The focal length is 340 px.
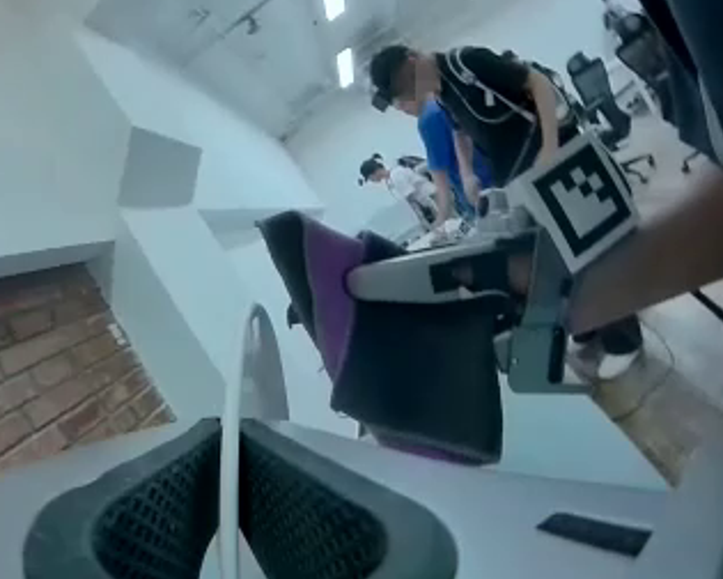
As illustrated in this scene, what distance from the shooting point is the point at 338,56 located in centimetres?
404.2

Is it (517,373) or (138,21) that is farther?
(138,21)

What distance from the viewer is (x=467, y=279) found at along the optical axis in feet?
0.762

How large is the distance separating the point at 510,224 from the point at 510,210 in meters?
0.014

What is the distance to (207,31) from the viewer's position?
2245 millimetres

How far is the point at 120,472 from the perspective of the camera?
62 millimetres

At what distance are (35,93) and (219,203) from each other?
89.3cm

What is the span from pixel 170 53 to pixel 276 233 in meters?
3.042

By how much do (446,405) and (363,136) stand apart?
201.14 inches

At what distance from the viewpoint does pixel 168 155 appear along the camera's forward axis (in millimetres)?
835

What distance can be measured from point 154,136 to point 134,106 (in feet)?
0.338

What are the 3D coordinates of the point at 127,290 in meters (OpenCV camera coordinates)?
(-0.574, 0.015, 0.735)

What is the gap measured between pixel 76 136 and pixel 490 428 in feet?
3.325

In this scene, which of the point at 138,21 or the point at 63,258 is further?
the point at 138,21

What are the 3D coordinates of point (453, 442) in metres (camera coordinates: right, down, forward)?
(0.063, 0.098, 0.234)

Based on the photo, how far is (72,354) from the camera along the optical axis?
579mm

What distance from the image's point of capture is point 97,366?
0.636 meters

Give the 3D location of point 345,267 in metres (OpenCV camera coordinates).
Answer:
(-0.011, -0.016, 0.257)

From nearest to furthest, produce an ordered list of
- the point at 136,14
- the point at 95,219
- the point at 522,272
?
1. the point at 522,272
2. the point at 95,219
3. the point at 136,14

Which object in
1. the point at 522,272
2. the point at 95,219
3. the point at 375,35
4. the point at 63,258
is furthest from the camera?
the point at 375,35

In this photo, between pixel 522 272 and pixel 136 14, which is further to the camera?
pixel 136 14

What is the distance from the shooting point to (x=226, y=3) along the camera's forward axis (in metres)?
2.110

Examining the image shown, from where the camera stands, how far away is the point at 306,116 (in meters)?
4.700
